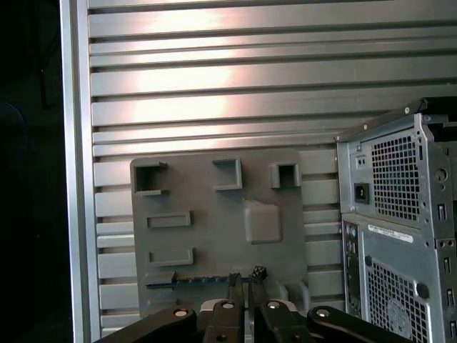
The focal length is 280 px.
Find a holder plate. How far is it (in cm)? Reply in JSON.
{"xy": [215, 201], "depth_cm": 36.2}
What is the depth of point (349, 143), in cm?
35.7
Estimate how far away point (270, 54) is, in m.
0.374
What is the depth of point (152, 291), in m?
0.356
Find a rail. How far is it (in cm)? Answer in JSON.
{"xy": [70, 179], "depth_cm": 36.7}
